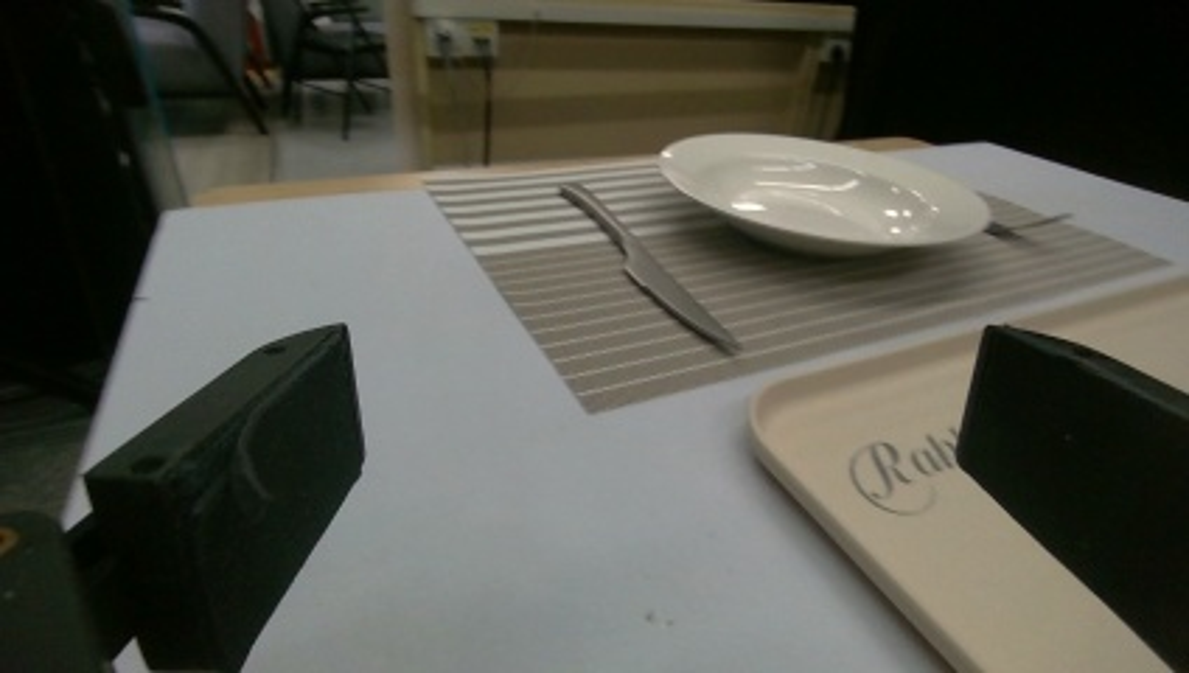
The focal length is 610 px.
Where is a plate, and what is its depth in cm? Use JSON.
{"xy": [831, 200], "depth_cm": 45.9}
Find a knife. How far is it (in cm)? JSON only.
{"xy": [646, 273], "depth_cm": 34.4}
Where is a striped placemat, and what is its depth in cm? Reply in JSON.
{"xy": [806, 307], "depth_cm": 33.1}
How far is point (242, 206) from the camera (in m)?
0.39
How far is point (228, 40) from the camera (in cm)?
283.9
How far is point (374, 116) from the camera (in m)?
3.28
